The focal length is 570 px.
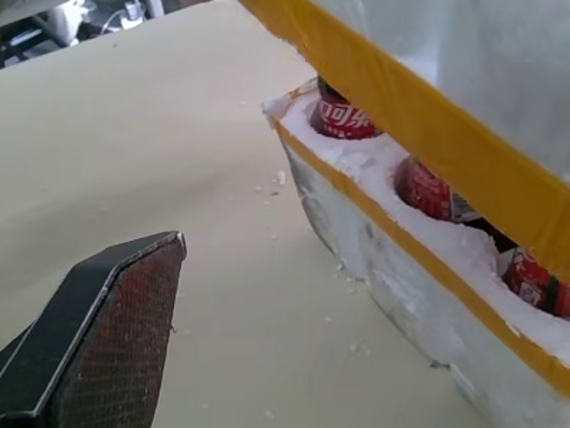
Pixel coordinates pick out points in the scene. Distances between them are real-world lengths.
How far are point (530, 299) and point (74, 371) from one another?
0.201m

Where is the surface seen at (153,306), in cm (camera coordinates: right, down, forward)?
(-2.0, 1.4, 8.7)

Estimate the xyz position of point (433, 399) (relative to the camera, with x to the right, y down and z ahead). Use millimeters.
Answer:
(81, 101, 305)

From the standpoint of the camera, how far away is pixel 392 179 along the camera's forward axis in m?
0.294

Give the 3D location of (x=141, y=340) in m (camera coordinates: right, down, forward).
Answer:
(-0.020, 0.018, 0.080)

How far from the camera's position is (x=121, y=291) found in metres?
0.076

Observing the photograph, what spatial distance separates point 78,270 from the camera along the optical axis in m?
0.079

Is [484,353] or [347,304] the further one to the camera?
[347,304]

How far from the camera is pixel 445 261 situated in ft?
0.793

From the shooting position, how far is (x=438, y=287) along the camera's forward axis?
0.842 ft

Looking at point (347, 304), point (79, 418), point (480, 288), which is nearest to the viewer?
point (79, 418)

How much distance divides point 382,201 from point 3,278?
32.3 cm

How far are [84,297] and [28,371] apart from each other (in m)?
0.013

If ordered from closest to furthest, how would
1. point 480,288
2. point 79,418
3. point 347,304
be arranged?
point 79,418, point 480,288, point 347,304

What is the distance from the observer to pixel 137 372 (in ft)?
0.255

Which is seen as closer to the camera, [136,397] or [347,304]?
[136,397]

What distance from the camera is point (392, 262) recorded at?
0.968ft

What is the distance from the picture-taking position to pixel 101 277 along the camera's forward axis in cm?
7.7

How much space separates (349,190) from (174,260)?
21.1 cm

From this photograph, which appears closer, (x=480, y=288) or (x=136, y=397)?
(x=136, y=397)

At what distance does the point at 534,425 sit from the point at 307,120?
20.8 cm

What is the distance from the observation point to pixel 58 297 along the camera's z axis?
0.239 ft

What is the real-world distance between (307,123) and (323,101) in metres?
0.020
